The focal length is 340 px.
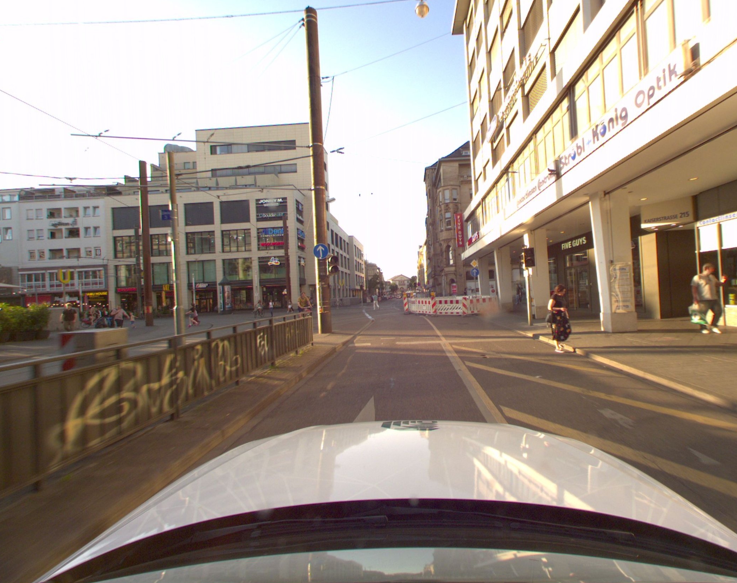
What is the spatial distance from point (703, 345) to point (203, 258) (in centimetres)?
5807

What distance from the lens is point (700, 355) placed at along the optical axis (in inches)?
232

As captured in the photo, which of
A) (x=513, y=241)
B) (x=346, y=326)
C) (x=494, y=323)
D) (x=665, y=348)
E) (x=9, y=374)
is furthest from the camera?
(x=513, y=241)

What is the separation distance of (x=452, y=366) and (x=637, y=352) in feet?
13.0

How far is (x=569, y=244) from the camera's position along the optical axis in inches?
727

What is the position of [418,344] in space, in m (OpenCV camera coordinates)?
(1.48, 1.53, 9.90)

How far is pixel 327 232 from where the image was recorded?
2675 inches

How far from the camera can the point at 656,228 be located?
37.0ft

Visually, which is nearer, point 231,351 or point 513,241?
point 231,351

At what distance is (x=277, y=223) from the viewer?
53.5m

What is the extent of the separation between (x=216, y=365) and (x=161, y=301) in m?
56.8

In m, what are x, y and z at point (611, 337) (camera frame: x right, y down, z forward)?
(6.44, 1.21, 8.43)

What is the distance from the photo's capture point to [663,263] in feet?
38.1

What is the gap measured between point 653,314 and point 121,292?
65.7m

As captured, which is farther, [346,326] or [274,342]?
[346,326]

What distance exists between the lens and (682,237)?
11.6 metres

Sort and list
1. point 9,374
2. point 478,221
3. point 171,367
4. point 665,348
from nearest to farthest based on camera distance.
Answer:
1. point 171,367
2. point 665,348
3. point 9,374
4. point 478,221

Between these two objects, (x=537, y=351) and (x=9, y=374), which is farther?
(x=9, y=374)

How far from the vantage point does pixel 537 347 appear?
8.51m

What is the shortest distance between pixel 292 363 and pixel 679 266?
45.8 ft

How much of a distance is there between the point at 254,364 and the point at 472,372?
13.0 ft

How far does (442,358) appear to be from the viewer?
7689 mm

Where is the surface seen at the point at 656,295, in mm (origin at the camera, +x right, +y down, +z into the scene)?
(10879, 136, 11835)
